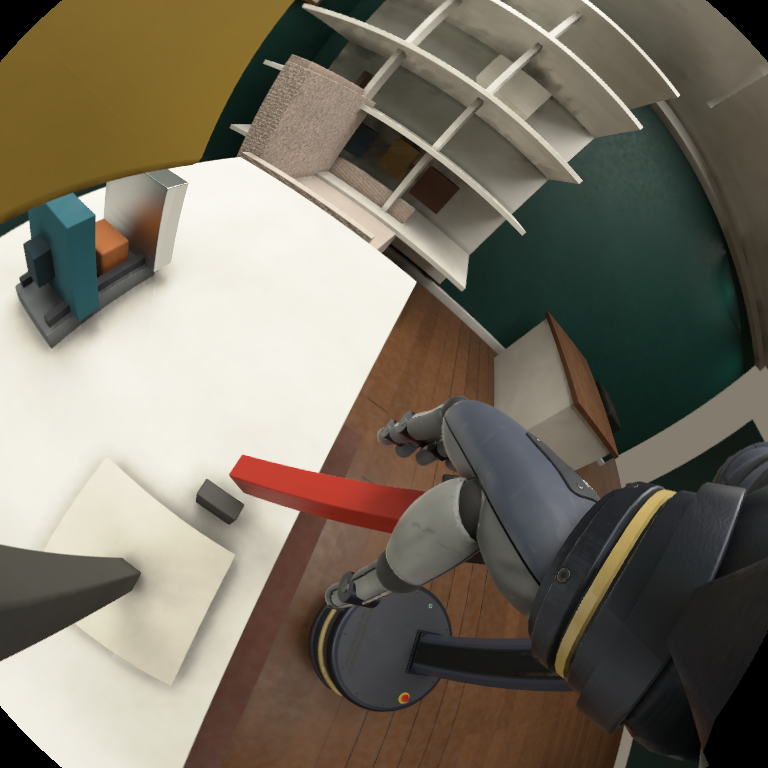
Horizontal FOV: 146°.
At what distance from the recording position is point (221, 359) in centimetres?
40.3

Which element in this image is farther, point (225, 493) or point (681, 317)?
point (681, 317)

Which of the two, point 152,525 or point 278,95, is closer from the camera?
point 152,525

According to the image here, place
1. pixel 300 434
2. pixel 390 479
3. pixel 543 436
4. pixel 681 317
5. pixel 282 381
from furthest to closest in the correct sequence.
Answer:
pixel 681 317
pixel 543 436
pixel 390 479
pixel 282 381
pixel 300 434

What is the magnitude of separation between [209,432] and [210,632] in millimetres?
248

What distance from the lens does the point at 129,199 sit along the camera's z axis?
0.277 m

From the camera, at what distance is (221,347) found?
41.2 centimetres

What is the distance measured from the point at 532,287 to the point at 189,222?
2945 millimetres

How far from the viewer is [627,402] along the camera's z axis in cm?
305.6

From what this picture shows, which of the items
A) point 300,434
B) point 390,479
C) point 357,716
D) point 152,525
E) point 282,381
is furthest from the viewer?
point 390,479

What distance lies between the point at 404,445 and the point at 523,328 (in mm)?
3188

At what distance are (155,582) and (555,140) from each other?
2.980 metres

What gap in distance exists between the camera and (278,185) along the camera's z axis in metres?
0.779

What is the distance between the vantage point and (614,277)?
2.263 m

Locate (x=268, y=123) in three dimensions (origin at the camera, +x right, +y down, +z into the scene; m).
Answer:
(-0.495, -1.116, 0.885)

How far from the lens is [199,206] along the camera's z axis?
1.733ft

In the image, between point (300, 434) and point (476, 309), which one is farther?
point (476, 309)

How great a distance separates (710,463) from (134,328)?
7.404m

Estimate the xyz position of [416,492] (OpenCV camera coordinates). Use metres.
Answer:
(0.027, 0.089, 0.236)

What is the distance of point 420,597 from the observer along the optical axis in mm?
920

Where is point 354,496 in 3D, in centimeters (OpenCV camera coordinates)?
(-2.5, 9.4, 24.1)

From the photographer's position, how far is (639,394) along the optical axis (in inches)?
115.02

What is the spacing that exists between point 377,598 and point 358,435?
138.5 centimetres
